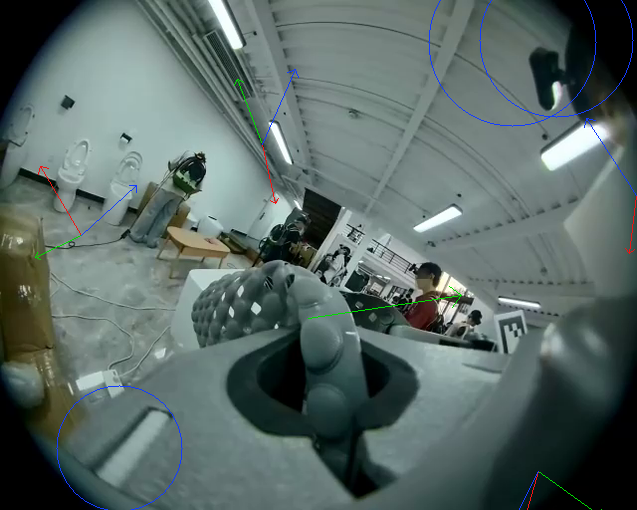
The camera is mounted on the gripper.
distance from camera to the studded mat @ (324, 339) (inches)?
2.9 inches.
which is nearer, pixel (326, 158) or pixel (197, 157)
Pixel (197, 157).
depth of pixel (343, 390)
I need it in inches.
2.4 inches.
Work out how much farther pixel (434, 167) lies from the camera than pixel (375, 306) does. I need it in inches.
50.2 inches.
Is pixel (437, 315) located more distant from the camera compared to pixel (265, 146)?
Nope.
